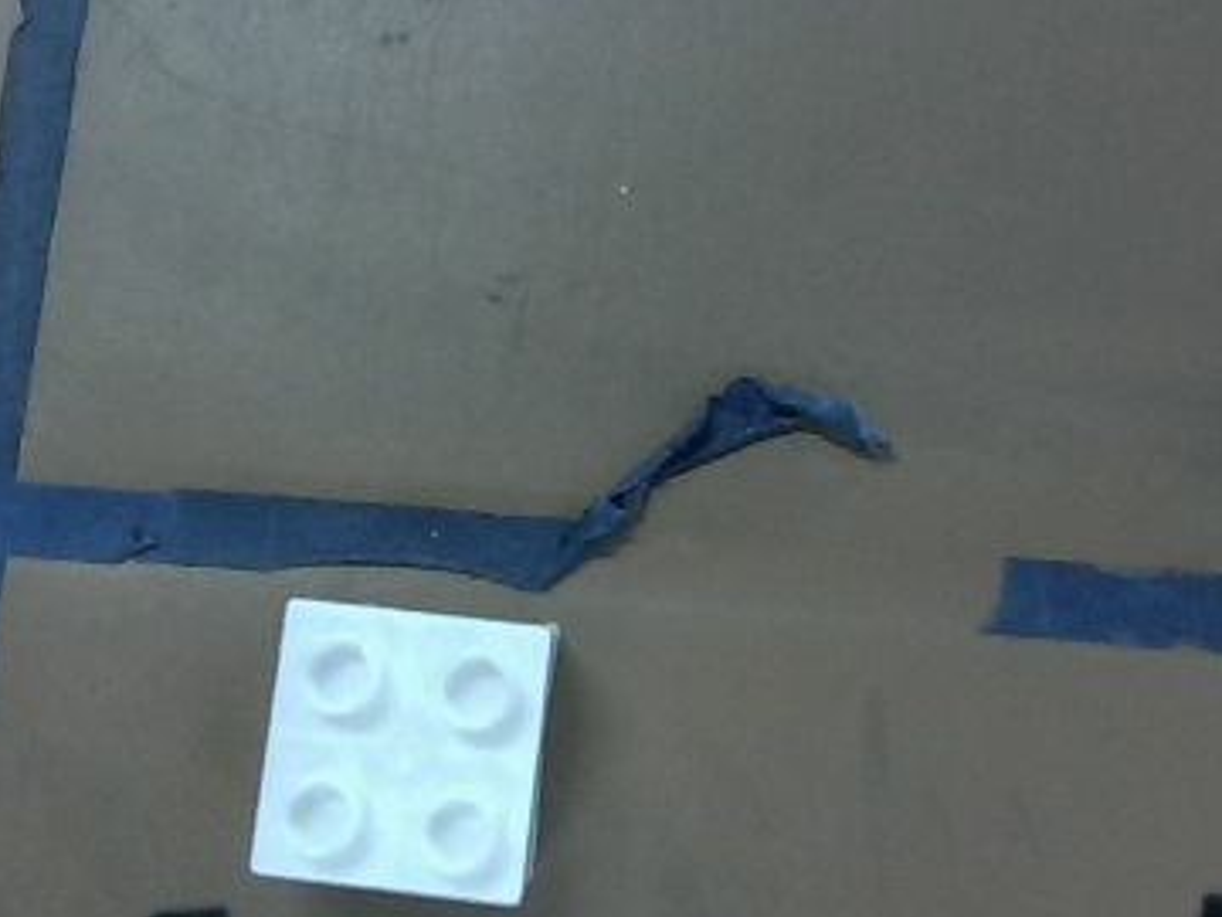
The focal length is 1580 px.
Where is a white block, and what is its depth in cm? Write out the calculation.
Position in the image: (405, 728)
Edge pixels: (388, 888), (419, 615)
Apparent span = √((419 - 388)² + (888 - 615)²) = 275 px
True span ≈ 3.1 cm
Depth = focal length · true span / apparent span = 1580 · 3.1 / 275 = 17.8 cm
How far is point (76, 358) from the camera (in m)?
0.21
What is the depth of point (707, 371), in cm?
21.0
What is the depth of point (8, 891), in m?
0.20
